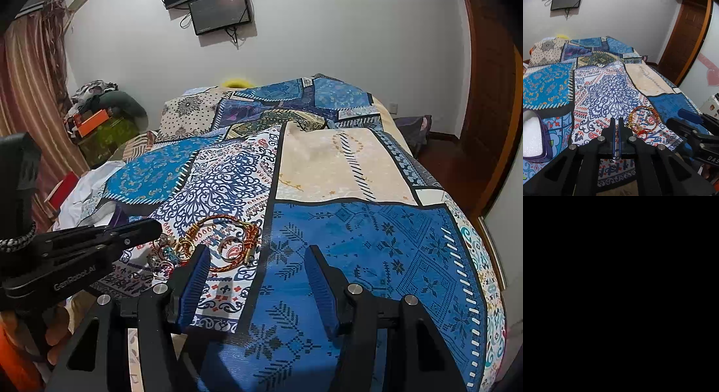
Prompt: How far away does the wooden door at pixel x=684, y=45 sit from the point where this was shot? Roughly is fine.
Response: 1219 mm

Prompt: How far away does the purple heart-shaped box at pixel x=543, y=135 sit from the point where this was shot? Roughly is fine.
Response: 99 mm

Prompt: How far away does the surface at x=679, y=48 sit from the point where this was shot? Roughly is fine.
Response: 1367 mm

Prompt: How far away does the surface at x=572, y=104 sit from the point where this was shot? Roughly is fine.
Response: 183 mm

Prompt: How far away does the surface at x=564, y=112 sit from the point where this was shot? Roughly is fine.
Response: 172 mm

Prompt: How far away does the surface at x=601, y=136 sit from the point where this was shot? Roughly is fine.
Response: 81 mm

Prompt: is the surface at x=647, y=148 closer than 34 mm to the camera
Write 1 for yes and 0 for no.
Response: 0

